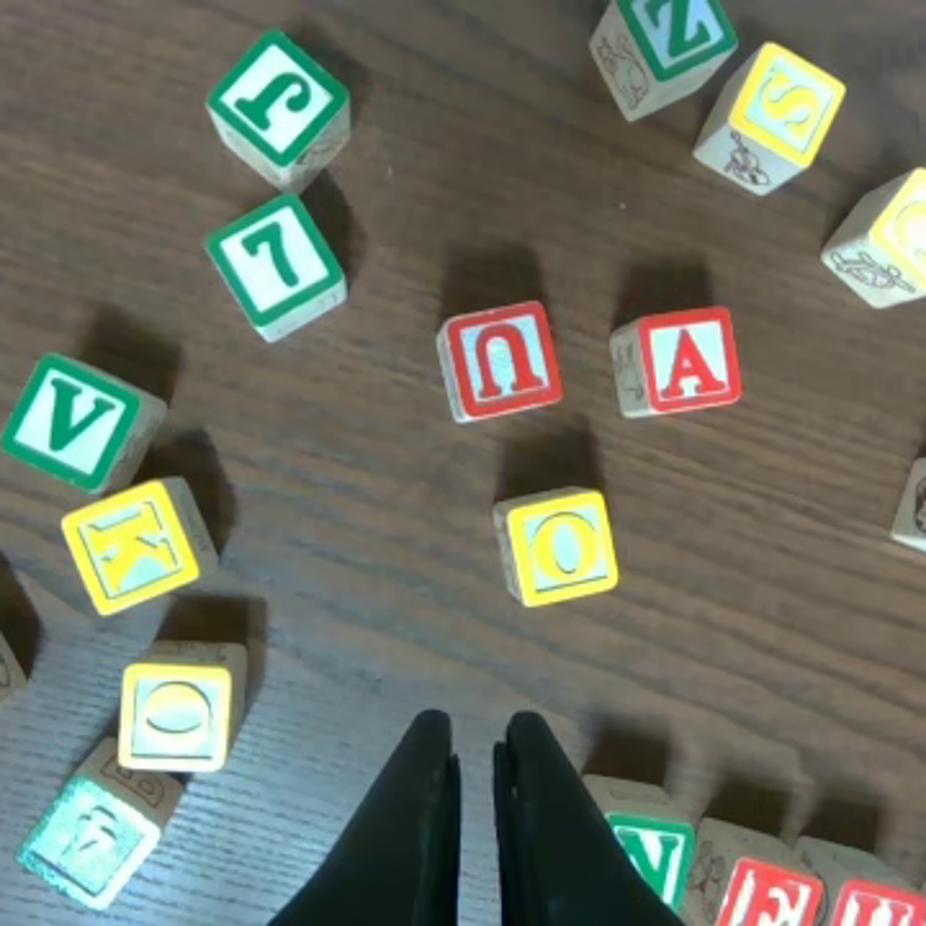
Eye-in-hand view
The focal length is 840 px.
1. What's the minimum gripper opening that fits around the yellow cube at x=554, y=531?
3.3 cm
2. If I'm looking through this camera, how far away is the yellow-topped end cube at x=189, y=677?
23.4 cm
